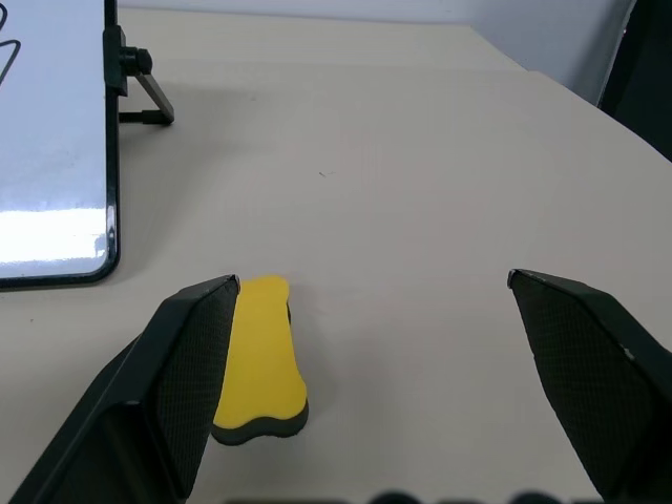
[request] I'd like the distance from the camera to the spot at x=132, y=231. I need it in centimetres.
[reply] 23 centimetres
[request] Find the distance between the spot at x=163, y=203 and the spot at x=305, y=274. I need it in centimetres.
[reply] 10 centimetres
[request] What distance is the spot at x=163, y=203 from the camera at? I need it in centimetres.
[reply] 24 centimetres
